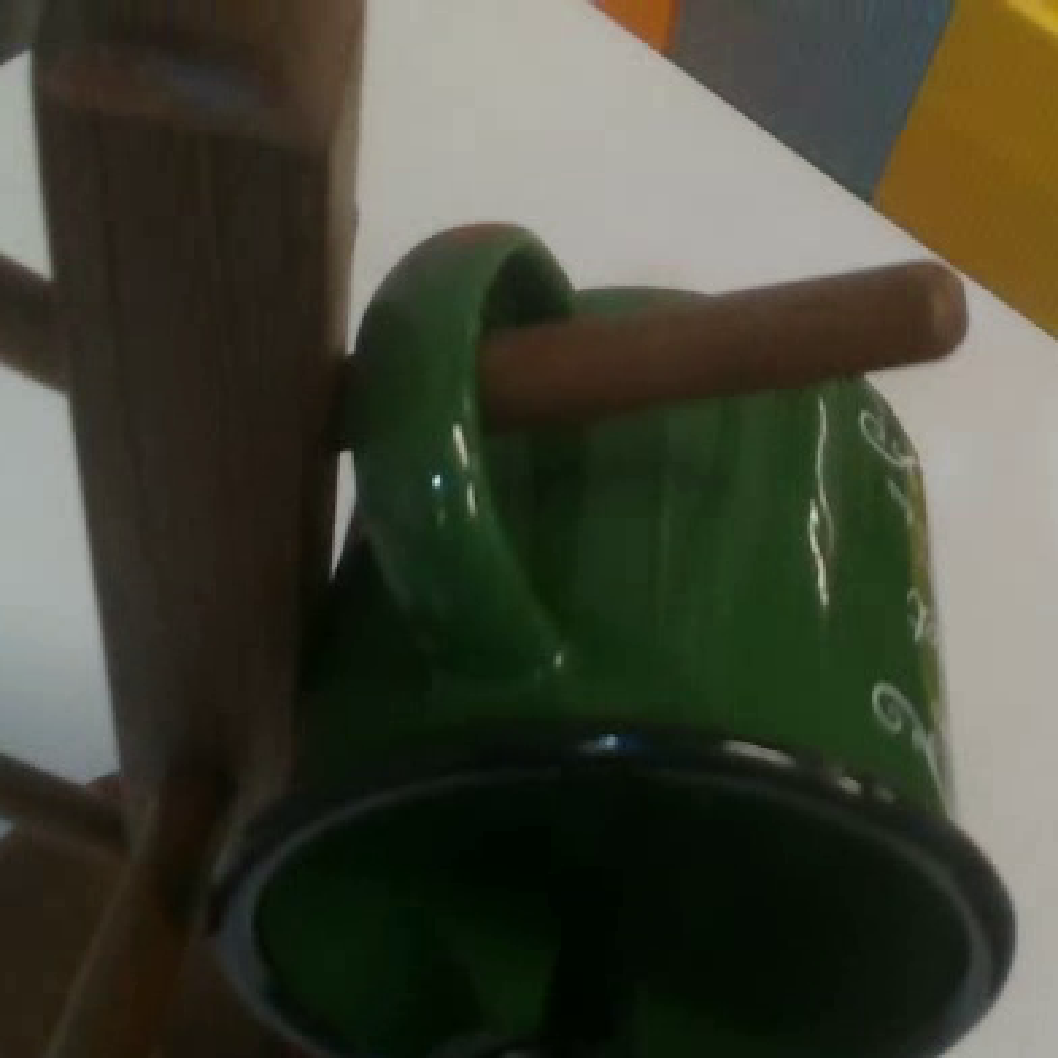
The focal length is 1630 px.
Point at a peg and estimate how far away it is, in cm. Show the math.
Location: (719, 336)
Edge pixels: (479, 383), (964, 304)
Size in pixels = √((964 − 479)² + (383 − 304)²) = 491 px
True size ≈ 4.5 cm
Depth = focal length × true size ÷ size in pixels = 1630 × 4.5 ÷ 491 = 14.9 cm
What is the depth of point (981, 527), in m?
0.523
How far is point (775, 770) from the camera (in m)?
0.154
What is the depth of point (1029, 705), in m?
0.494
